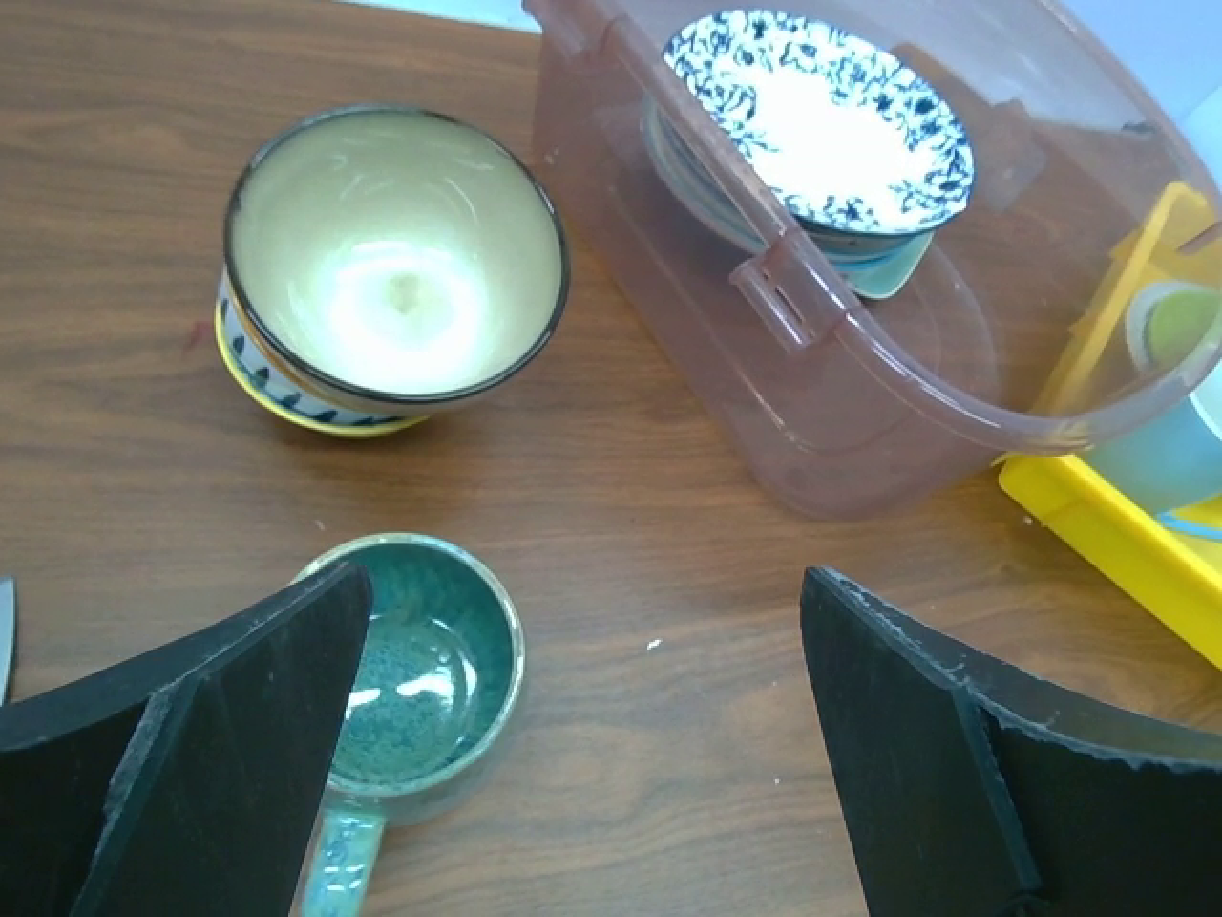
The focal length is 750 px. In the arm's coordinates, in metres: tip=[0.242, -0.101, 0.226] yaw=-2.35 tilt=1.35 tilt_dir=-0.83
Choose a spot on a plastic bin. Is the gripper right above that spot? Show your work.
Plastic bin: pixel (860, 405)
Spot straight below the gripper: (503, 710)
Gap right in the picture ≈ 0.139 m
Gap up in the picture ≈ 0.126 m
Picture right, in the arm's axes = (cos(yaw), sin(yaw)) = (cos(-2.35), sin(-2.35)) = (-0.703, -0.711)
Picture up, in the arm's axes = (-sin(yaw), cos(yaw)) = (0.711, -0.703)
Move = gap right * picture right + gap up * picture up = 0.139 * (-0.703, -0.711) + 0.126 * (0.711, -0.703) = (-0.008, -0.187) m
New position = tip + move = (0.242, -0.101) + (-0.008, -0.187) = (0.234, -0.288) m
Distance to move = sqrt((-0.008)^2 + (-0.187)^2) = 0.187 m
Lined up (within 0.02 m)? 0.187 >= 0.02, so no
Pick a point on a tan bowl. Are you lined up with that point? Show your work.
Tan bowl: pixel (396, 277)
Spot straight below the gripper: (503, 710)
Gap right in the picture ≈ -0.062 m
Gap up in the picture ≈ 0.187 m
Picture right, in the arm's axes = (cos(yaw), sin(yaw)) = (cos(-2.35), sin(-2.35)) = (-0.703, -0.711)
Picture up, in the arm's axes = (-sin(yaw), cos(yaw)) = (0.711, -0.703)
Move = gap right * picture right + gap up * picture up = -0.062 * (-0.703, -0.711) + 0.187 * (0.711, -0.703) = (0.177, -0.087) m
New position = tip + move = (0.242, -0.101) + (0.177, -0.087) = (0.419, -0.188) m
Distance to move = sqrt(0.177^2 + (-0.087)^2) = 0.197 m
Lined up (within 0.02 m)? 0.197 >= 0.02, so no
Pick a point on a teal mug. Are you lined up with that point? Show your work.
Teal mug: pixel (434, 696)
Spot straight below the gripper: (503, 710)
Gap right in the picture ≈ -0.023 m
Gap up in the picture ≈ 0.017 m
Picture right, in the arm's axes = (cos(yaw), sin(yaw)) = (cos(-2.35), sin(-2.35)) = (-0.703, -0.711)
Picture up, in the arm's axes = (-sin(yaw), cos(yaw)) = (0.711, -0.703)
Move = gap right * picture right + gap up * picture up = -0.023 * (-0.703, -0.711) + 0.017 * (0.711, -0.703) = (0.028, 0.004) m
New position = tip + move = (0.242, -0.101) + (0.028, 0.004) = (0.270, -0.097) m
Distance to move = sqrt(0.028^2 + 0.004^2) = 0.028 m
Lined up (within 0.02 m)? 0.028 >= 0.02, so no
